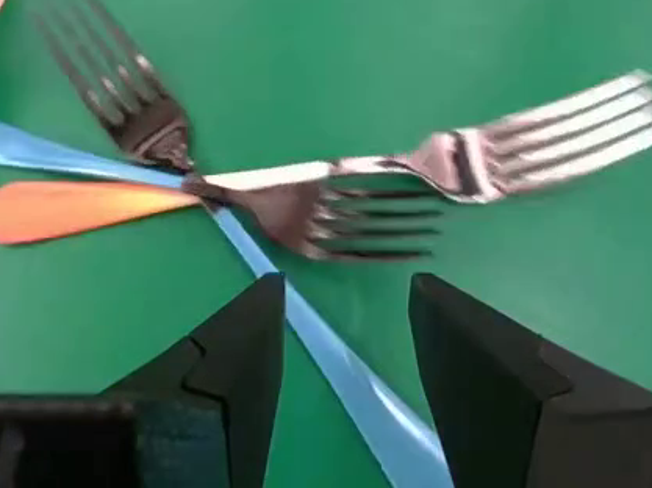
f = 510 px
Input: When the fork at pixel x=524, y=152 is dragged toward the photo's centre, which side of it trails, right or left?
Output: right
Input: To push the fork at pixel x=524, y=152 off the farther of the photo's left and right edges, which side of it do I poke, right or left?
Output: right
